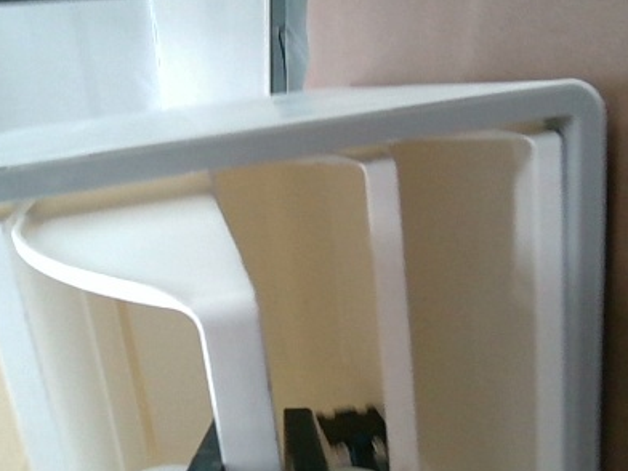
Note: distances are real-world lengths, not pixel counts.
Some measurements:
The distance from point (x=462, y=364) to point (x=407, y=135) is 14.9 cm.
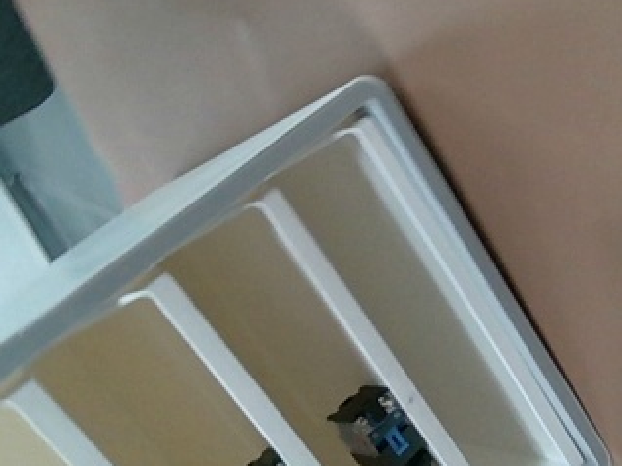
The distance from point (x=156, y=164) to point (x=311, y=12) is 31.9 cm.
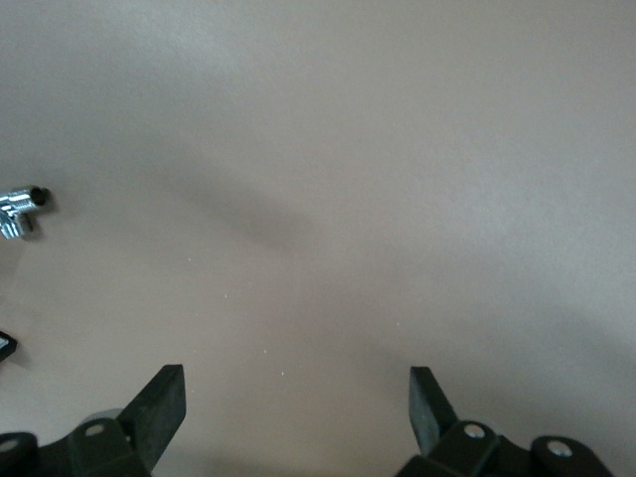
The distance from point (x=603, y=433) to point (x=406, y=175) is 29.1 cm.
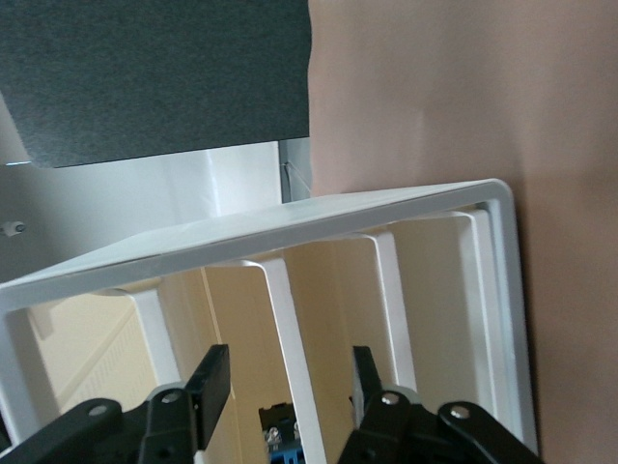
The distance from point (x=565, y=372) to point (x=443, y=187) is 13.5 cm.
